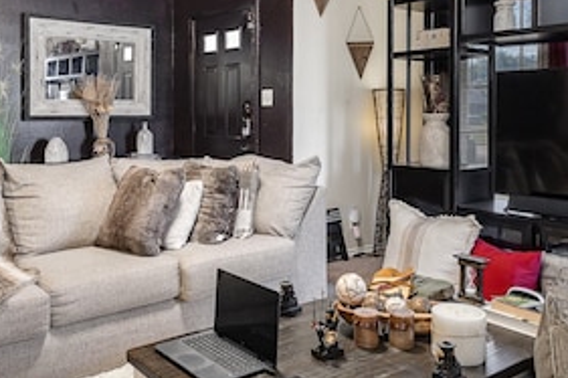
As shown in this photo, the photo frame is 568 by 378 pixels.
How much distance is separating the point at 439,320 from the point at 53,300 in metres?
1.57

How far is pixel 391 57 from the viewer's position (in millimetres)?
4060

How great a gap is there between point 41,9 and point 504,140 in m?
3.65

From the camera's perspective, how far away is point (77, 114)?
494cm

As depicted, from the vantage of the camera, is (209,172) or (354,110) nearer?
(209,172)

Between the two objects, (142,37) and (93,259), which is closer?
(93,259)

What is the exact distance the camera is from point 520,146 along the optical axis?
3.61 meters

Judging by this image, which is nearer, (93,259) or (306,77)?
(93,259)

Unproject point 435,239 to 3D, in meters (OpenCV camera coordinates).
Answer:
(0.76, 0.24, 3.12)

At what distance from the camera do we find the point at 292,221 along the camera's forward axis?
3367 millimetres

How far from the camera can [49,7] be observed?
4.69m

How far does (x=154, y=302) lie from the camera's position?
2820mm

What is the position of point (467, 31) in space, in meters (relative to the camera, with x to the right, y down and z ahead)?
(1.15, -1.00, 3.70)

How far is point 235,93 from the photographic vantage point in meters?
4.81

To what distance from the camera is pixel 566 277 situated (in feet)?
10.0

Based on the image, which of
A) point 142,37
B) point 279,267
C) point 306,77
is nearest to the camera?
point 279,267

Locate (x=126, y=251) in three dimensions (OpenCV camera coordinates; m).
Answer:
(-0.78, 0.29, 2.95)

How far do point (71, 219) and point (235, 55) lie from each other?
7.31 ft

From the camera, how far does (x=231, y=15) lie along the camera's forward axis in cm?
476

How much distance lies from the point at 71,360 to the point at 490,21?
3.09 m

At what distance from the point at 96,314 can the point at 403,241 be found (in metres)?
1.58

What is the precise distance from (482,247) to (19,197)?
2404 millimetres

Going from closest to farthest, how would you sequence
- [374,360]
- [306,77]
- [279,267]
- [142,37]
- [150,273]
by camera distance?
[374,360] < [150,273] < [279,267] < [306,77] < [142,37]
